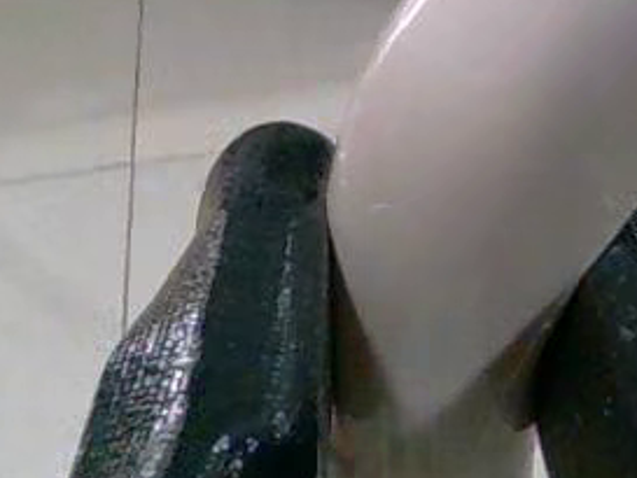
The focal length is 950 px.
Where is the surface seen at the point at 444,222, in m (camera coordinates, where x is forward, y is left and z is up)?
(0.066, -0.009, 0.001)

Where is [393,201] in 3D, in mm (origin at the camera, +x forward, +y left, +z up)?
(67, -5, 3)

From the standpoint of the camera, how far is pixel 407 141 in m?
0.07

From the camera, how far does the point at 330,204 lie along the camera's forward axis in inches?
2.81

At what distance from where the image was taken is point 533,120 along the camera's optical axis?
0.196ft

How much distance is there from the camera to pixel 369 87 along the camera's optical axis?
6.8 cm

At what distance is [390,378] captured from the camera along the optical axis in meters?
0.07

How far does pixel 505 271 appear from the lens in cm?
6.7

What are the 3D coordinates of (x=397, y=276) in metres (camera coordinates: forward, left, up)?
(0.069, -0.006, -0.003)

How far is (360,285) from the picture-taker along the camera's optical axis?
7.1cm

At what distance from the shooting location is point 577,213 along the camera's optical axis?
6.4 cm

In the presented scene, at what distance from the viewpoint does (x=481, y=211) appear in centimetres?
6.5
